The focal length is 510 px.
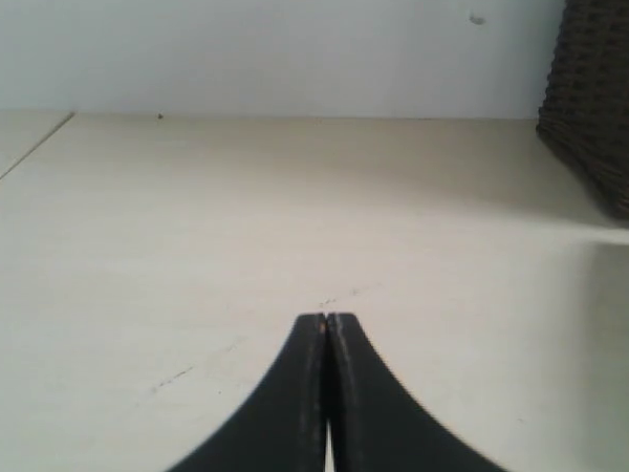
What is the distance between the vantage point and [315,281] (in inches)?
16.23

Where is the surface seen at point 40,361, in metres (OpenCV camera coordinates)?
(-0.182, 0.083, 0.353)

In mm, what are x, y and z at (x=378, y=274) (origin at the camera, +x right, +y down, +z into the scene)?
(52, 31, 419)

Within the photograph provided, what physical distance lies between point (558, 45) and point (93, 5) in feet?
1.764

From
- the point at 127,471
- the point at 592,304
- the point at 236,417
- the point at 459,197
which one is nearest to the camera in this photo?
the point at 236,417

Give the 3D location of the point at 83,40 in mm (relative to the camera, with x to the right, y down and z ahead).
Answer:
(-288, -244, 644)

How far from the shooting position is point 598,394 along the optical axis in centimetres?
32.2

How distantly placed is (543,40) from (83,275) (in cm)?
56.8

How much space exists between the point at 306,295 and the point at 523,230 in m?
0.211

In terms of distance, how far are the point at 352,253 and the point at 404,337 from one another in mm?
101

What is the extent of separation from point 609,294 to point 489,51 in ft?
1.172

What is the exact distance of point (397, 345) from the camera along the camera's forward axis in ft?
1.172

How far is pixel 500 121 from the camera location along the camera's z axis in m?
0.666

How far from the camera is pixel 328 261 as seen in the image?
43.3 cm

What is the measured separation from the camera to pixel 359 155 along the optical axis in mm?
592

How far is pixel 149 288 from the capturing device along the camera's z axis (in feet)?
1.347

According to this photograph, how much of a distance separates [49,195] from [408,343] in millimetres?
392

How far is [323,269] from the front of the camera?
0.425 meters

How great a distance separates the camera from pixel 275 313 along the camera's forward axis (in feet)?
1.262

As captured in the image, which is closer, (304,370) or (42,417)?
(304,370)

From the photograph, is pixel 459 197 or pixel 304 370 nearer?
pixel 304 370

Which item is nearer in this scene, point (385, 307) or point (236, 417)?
point (236, 417)

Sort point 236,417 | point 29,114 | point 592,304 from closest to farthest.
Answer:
point 236,417
point 592,304
point 29,114
